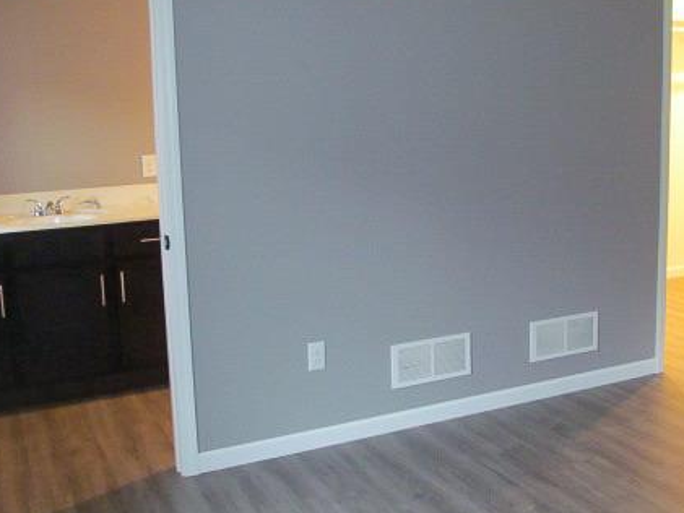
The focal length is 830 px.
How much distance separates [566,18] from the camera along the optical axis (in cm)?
373

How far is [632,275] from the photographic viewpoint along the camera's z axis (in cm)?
412

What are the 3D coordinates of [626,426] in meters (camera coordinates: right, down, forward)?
(1.26, 0.75, 3.63)

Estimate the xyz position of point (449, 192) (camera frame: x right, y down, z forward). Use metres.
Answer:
(0.47, -0.28, 3.61)

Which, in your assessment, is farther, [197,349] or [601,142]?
[601,142]

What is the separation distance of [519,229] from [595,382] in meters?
0.94

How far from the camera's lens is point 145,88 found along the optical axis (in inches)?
188

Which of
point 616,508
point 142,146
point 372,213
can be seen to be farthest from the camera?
point 142,146

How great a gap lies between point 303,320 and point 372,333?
331 mm

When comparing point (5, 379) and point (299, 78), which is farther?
point (5, 379)

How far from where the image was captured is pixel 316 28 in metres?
3.26

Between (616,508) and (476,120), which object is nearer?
(616,508)

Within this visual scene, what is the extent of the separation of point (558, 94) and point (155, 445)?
2393 millimetres

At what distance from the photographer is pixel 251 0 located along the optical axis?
10.3ft

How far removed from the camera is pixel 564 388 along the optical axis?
4.04m

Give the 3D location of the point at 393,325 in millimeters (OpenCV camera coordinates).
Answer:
(228, 299, 3617)

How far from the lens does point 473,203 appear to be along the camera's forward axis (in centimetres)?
367

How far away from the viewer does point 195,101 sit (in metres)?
3.14

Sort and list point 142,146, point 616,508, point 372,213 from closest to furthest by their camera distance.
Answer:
1. point 616,508
2. point 372,213
3. point 142,146

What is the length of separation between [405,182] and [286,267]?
0.62 m

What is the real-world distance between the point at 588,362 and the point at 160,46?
2.53 metres

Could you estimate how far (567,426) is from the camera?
3660mm

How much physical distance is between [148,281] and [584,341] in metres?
2.21
